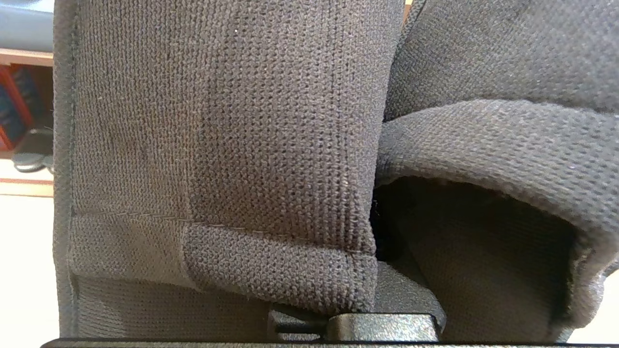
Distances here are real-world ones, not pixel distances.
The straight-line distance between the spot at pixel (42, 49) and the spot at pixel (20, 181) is 42.5 centimetres.
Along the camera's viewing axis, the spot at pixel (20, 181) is 84.5 centimetres out.
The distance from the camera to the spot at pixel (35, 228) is 81.8 centimetres.
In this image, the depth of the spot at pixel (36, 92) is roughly 98.3 centimetres.
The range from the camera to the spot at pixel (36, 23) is 60.7 centimetres.
